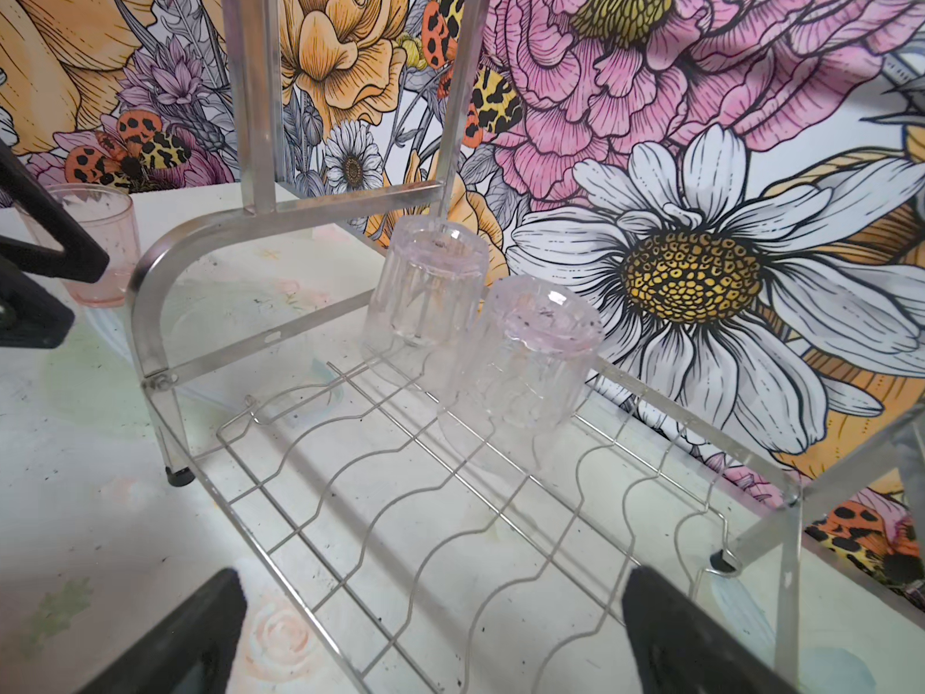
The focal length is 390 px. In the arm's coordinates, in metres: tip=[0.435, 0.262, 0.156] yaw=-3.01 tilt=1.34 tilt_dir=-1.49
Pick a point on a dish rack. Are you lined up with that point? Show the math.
Dish rack: at (451, 572)
Going straight down, the gripper lands: below the image
Gap right in the image ≈ 0.044 m
Gap up in the image ≈ 0.070 m
Image right, in the arm's axes = (cos(yaw), sin(yaw)) = (cos(-3.01), sin(-3.01)) = (-0.991, -0.131)
Image up, in the arm's axes = (-sin(yaw), cos(yaw)) = (0.131, -0.991)
Move = gap right * image right + gap up * image up = 0.044 * (-0.991, -0.131) + 0.070 * (0.131, -0.991) = (-0.034, -0.075) m
Target = tip + move = (0.435, 0.262) + (-0.034, -0.075) = (0.401, 0.187) m
Distance to move = sqrt((-0.034)^2 + (-0.075)^2) = 0.082 m
Lined up (within 0.02 m)? 0.082 >= 0.02, so no
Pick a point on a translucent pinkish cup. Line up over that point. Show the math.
Translucent pinkish cup: at (115, 227)
Going straight down, the gripper lands: below the image
Gap right in the image ≈ -0.244 m
Gap up in the image ≈ 0.273 m
Image right, in the arm's axes = (cos(yaw), sin(yaw)) = (cos(-3.01), sin(-3.01)) = (-0.991, -0.131)
Image up, in the arm's axes = (-sin(yaw), cos(yaw)) = (0.131, -0.991)
Move = gap right * image right + gap up * image up = -0.244 * (-0.991, -0.131) + 0.273 * (0.131, -0.991) = (0.278, -0.239) m
Target = tip + move = (0.435, 0.262) + (0.278, -0.239) = (0.713, 0.023) m
Distance to move = sqrt(0.278^2 + (-0.239)^2) = 0.367 m
Lined up to begin with (within 0.02 m)? 0.367 >= 0.02, so no
